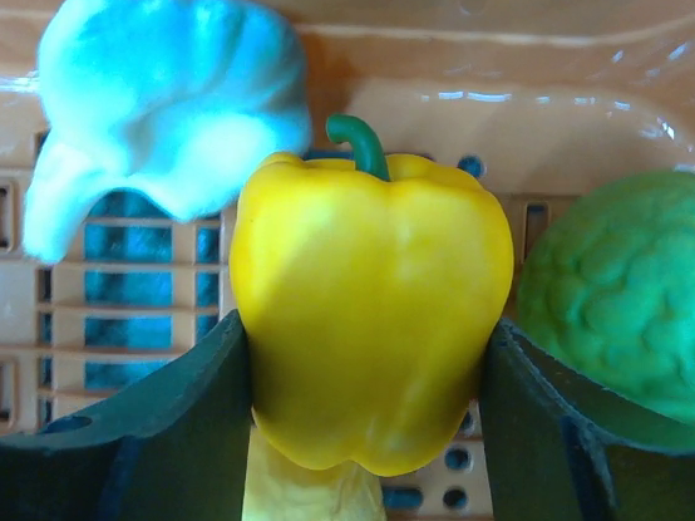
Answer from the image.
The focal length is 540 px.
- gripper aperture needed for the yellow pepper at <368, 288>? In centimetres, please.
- 5.9 cm.
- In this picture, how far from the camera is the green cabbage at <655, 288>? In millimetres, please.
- 135 mm.
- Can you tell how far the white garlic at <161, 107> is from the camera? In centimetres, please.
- 14.3 cm.
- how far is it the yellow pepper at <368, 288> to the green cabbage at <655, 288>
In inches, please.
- 3.0 in.
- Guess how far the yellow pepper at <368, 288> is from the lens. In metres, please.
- 0.111 m.
